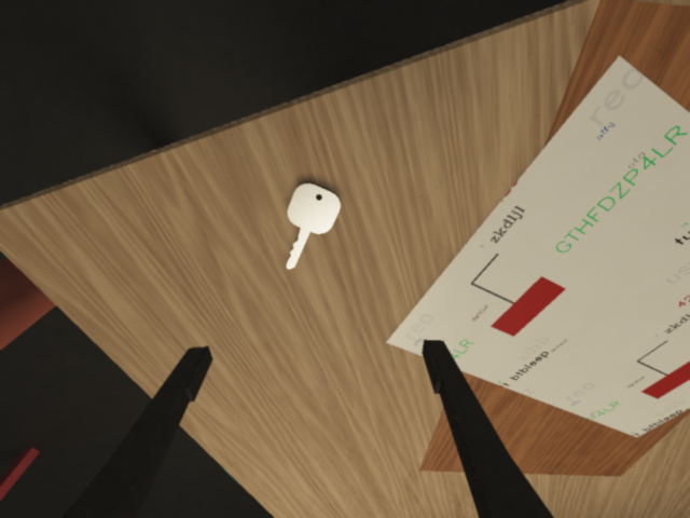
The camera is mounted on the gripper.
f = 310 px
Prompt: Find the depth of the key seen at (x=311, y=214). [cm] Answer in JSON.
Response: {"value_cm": 18.1}

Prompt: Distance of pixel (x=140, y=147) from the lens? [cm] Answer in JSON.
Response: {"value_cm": 88.6}

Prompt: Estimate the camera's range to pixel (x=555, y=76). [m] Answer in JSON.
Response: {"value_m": 0.148}

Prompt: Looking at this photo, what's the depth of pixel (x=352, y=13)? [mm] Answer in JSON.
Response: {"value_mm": 731}

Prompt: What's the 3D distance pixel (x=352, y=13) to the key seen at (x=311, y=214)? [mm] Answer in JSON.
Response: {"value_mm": 785}

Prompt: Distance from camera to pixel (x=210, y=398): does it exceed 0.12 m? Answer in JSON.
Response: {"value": true}

